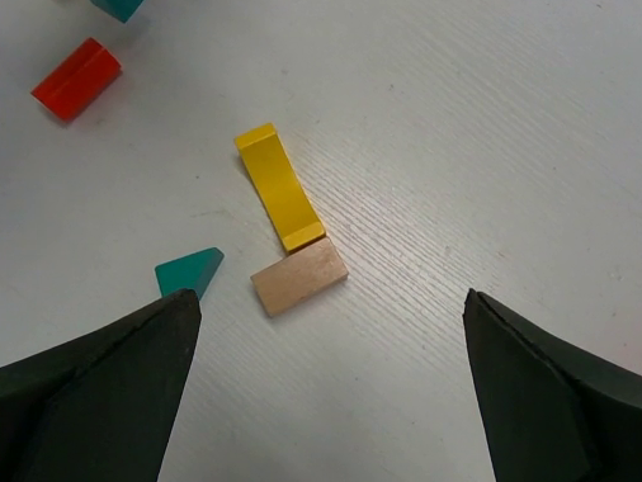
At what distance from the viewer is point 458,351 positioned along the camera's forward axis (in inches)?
11.39

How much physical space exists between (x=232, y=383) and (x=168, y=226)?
4.05 inches

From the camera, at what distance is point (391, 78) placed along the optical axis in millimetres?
325

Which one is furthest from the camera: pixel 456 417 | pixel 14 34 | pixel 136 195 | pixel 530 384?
pixel 14 34

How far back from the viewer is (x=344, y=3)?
1.106 feet

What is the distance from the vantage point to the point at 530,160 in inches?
12.25

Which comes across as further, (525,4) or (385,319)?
(525,4)

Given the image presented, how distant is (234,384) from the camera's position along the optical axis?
290 millimetres

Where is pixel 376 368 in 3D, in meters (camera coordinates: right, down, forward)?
(0.033, 0.075, 0.289)

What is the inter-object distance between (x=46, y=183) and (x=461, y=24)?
0.945 feet

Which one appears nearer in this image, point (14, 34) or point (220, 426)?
point (220, 426)

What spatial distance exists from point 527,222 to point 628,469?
0.862ft

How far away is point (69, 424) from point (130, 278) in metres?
0.231

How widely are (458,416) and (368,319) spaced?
7.7 cm

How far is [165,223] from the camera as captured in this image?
31.0 centimetres

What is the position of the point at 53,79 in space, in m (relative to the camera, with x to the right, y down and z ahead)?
(-0.161, -0.098, 0.310)

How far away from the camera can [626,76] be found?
32.1cm

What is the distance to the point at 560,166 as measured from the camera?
1.016 feet

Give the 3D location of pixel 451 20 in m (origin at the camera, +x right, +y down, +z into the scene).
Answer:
(0.088, -0.149, 0.332)

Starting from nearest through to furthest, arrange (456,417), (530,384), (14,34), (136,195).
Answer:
(530,384), (456,417), (136,195), (14,34)

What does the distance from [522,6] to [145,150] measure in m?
0.270

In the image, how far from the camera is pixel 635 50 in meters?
0.324

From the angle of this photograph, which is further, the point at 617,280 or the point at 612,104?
the point at 612,104
